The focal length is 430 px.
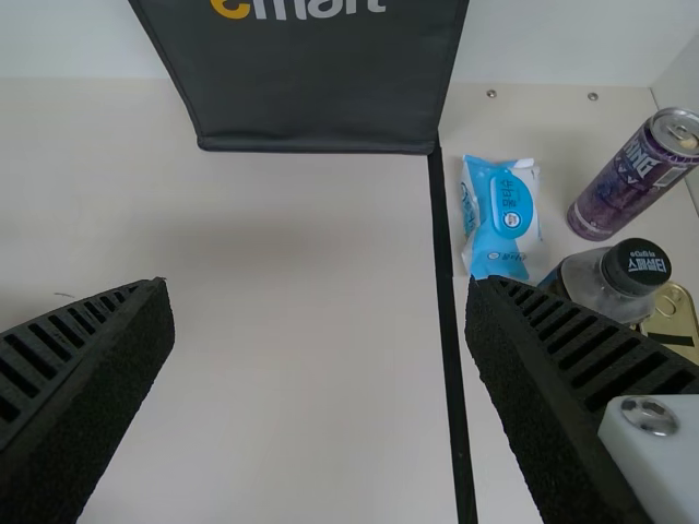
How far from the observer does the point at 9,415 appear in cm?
6.7

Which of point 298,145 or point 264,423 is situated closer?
point 264,423

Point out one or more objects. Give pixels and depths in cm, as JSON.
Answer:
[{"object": "can", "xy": [635, 176], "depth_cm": 39.0}, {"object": "bottle", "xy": [612, 287], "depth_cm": 30.7}]

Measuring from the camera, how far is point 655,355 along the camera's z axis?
0.246ft

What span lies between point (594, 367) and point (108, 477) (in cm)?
44.4

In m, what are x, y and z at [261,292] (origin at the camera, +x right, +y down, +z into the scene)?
(-0.096, 0.033, 0.463)

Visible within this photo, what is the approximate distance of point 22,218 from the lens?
19.62 inches

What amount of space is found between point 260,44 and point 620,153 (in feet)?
1.172

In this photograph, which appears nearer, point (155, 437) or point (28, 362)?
point (28, 362)

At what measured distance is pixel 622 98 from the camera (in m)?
0.592

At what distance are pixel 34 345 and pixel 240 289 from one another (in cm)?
39.0

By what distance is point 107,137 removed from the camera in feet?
1.805

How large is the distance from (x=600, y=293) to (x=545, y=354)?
0.930 ft

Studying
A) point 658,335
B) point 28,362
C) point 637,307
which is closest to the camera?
point 28,362

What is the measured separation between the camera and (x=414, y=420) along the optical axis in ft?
1.344

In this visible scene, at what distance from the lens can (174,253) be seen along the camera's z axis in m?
0.481

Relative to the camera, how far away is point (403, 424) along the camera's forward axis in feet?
1.341

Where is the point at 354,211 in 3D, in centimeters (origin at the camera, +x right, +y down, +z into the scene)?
(0.5, -5.9, 50.7)
